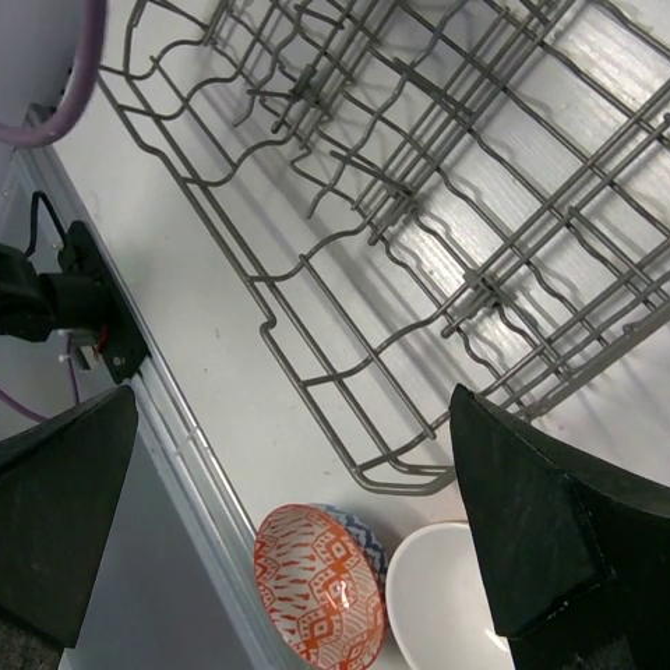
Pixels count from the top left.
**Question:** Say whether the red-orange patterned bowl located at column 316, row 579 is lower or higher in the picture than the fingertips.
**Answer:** Lower.

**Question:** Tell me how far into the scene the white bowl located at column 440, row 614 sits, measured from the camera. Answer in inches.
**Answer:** 13.4 inches.

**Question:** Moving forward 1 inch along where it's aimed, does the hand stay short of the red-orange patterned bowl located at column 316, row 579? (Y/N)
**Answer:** Y.

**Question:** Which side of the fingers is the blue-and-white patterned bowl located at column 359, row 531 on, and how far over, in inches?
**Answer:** Right 1.5 inches.

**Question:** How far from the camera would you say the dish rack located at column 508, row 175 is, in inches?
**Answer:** 12.7 inches.

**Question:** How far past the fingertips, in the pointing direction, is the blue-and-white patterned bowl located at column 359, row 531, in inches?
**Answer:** 2.0 inches.

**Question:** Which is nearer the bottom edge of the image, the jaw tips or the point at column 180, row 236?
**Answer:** The jaw tips.

